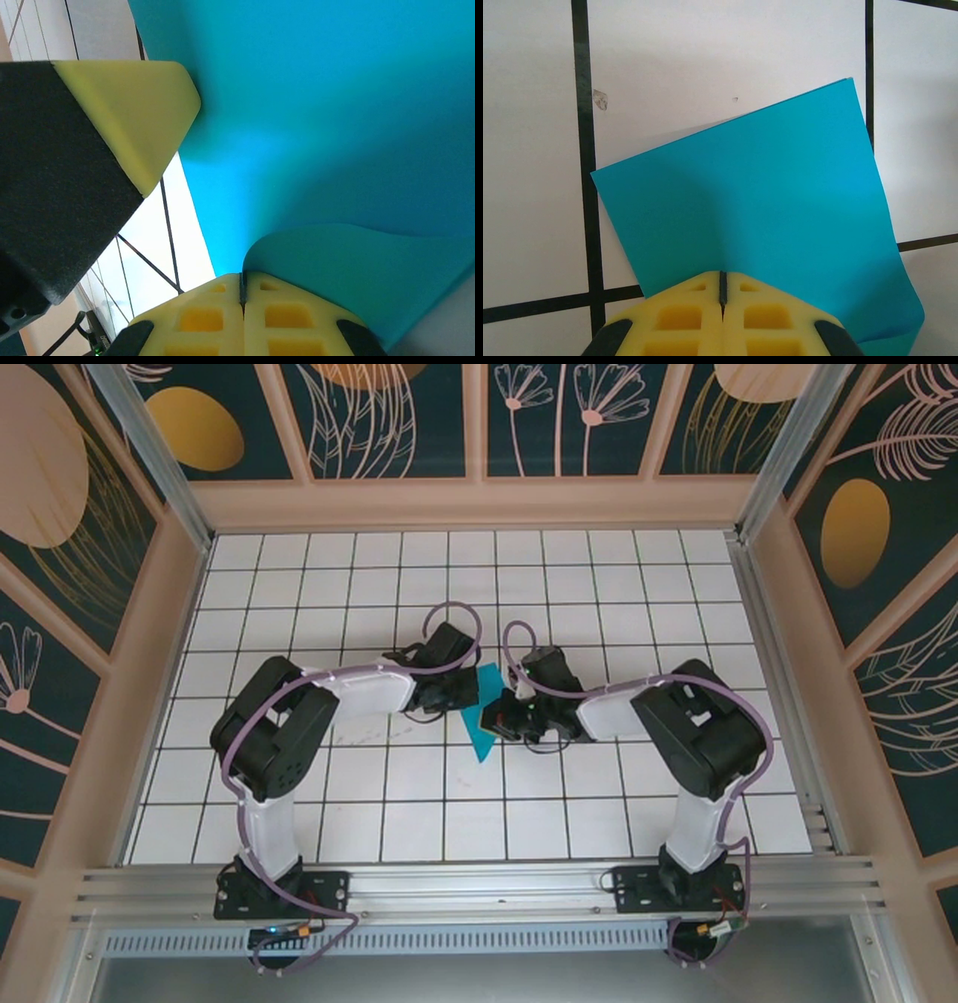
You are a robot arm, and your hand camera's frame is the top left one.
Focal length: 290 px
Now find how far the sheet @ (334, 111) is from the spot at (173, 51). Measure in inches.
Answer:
Somewhere around 2.5 inches.
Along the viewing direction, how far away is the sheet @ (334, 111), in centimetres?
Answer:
Around 6.1 centimetres.
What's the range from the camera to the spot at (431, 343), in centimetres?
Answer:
Around 5.6 centimetres.
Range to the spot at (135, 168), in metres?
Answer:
Looks like 0.071 metres.
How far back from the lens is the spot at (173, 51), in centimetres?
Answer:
Approximately 10.0 centimetres.
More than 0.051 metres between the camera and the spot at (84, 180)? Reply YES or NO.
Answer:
YES.
